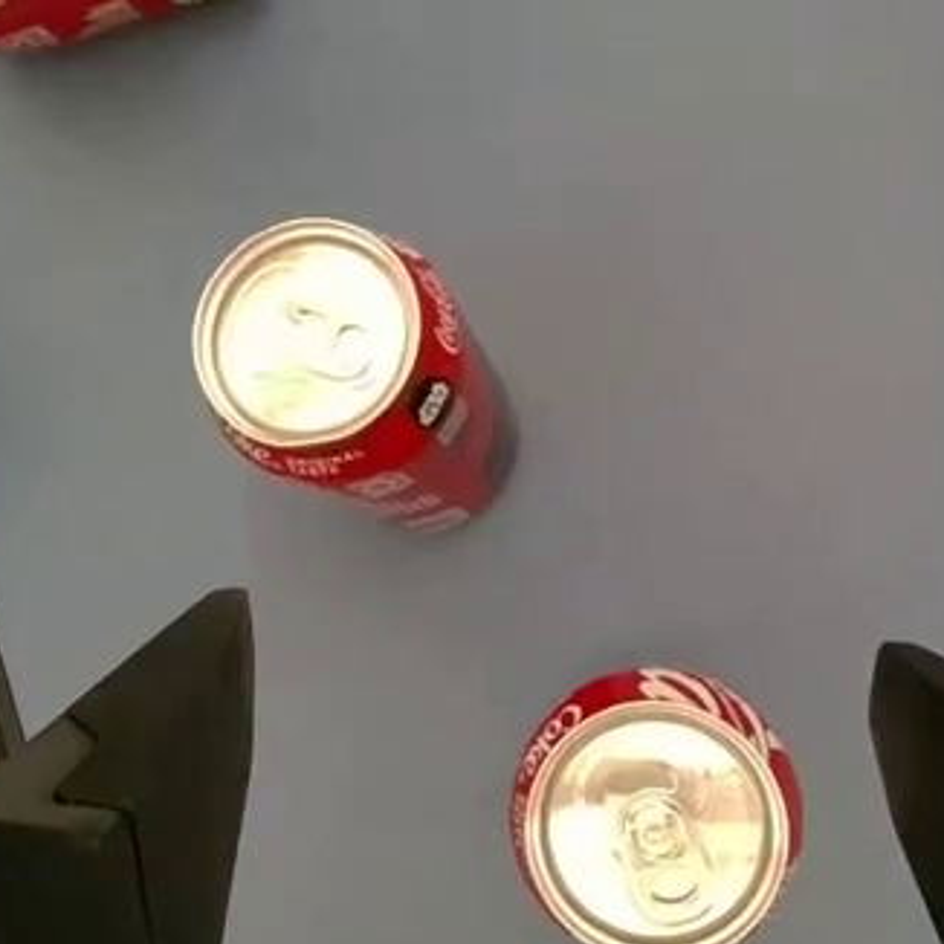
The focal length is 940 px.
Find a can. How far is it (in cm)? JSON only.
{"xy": [652, 794], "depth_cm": 19.0}
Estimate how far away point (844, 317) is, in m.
0.317
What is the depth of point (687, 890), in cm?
18.8
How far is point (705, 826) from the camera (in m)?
0.189
